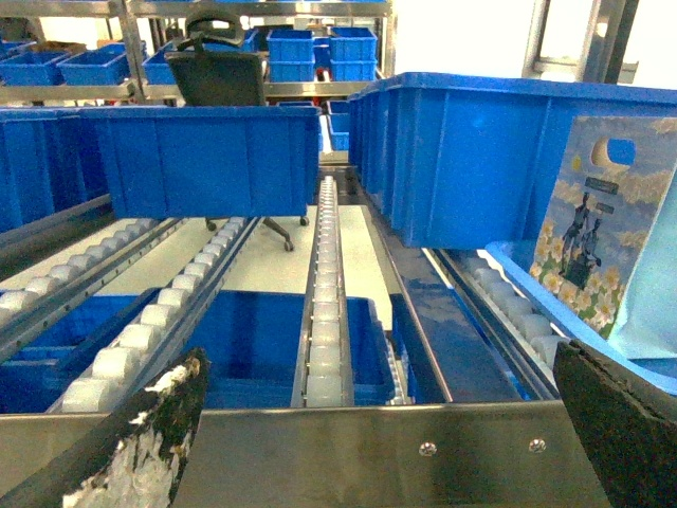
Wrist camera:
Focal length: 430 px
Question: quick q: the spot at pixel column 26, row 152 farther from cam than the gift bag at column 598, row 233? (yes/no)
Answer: Yes.

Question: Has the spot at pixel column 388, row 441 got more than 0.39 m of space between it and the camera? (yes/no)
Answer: No.

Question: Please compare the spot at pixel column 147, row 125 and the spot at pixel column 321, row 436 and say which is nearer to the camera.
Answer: The spot at pixel column 321, row 436.

